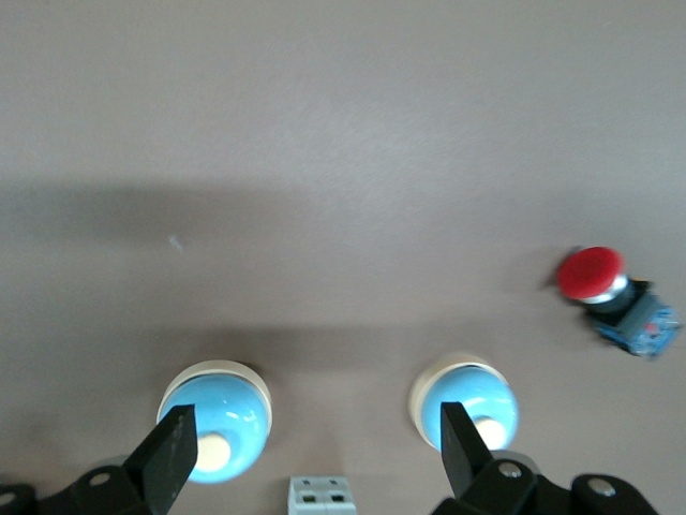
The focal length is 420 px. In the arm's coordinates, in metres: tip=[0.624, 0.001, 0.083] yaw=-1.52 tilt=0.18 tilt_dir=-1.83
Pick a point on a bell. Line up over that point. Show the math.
Bell: pixel (214, 421)
Going straight down, the gripper lands at: (301, 336)
Offset right in the picture: about -0.047 m
Offset up in the picture: about -0.027 m
Picture right, in the arm's axes = (cos(yaw), sin(yaw)) = (cos(-1.52), sin(-1.52)) = (0.051, -0.999)
Picture up, in the arm's axes = (-sin(yaw), cos(yaw)) = (0.999, 0.051)
Move = offset right * picture right + offset up * picture up = -0.047 * (0.051, -0.999) + (-0.027) * (0.999, 0.051) = (-0.029, 0.046) m
New position = tip + move = (0.624, 0.001) + (-0.029, 0.046) = (0.595, 0.047) m
Distance to move = sqrt((-0.029)^2 + 0.046^2) = 0.054 m
Lined up already (within 0.02 m)? 0.054 >= 0.02, so no
